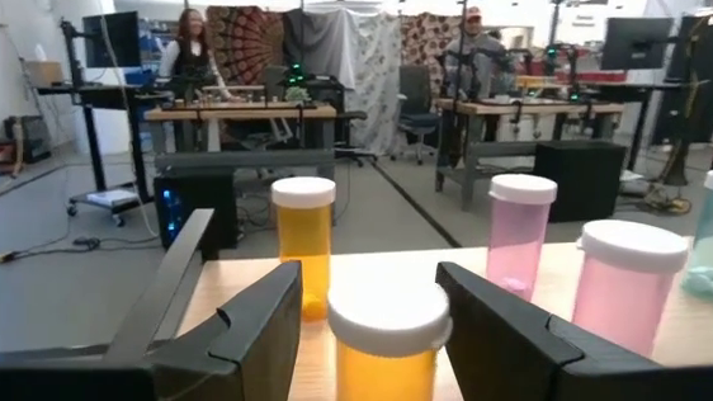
**Question:** Should the hand be moved left or right to match up with the pink bottle near [636, 253]? Answer in a sentence.
**Answer:** That's right.

**Question:** how far do the fingers have to go forward to get to the pink bottle near [636, 253]
Report lengths in cm. Round it. Tell me briefly.
**Answer:** The pink bottle near [636, 253]: 1 centimetre.

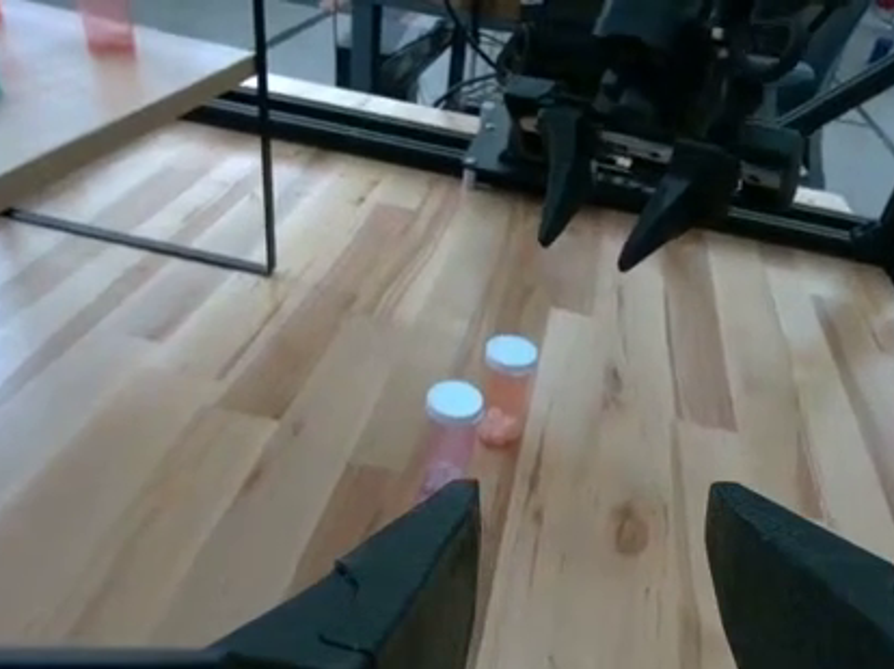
**Question:** Should the hand be moved left or right to match up with the pink bottle near [109, 42]? Answer in a sentence.
**Answer:** That's left.

**Question:** how far do the fingers have to go forward to get to the pink bottle near [109, 42]
Report lengths in cm. Round it. Tell me briefly.
**Answer:** The pink bottle near [109, 42]: 31 centimetres.

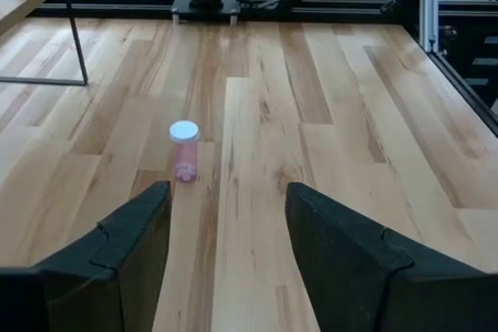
**Question:** Should the hand be moved left or right to match up with the pink bottle near [184, 133]? Answer in a sentence.
**Answer:** That's left.

**Question:** how far do the fingers have to go forward to get to the pink bottle near [184, 133]
Report lengths in cm. Round it. Tell me briefly.
**Answer:** The pink bottle near [184, 133]: 21 centimetres.

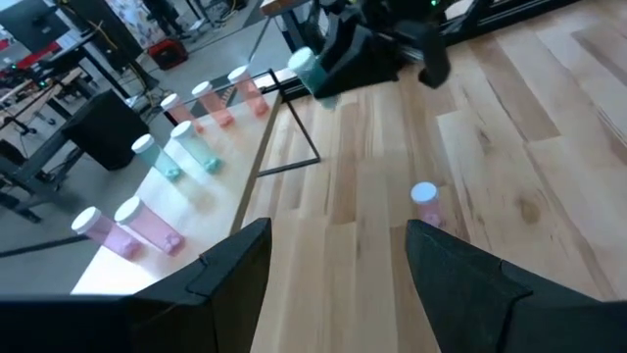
**Question:** Should the hand be moved left or right to match up with the white cap near [423, 190]? Answer in a sentence.
**Answer:** That's right.

**Question:** how far do the fingers have to go forward to get to the pink bottle near [92, 225]
Report lengths in cm. Round it. Tell me briefly.
**Answer:** The pink bottle near [92, 225]: 17 centimetres.

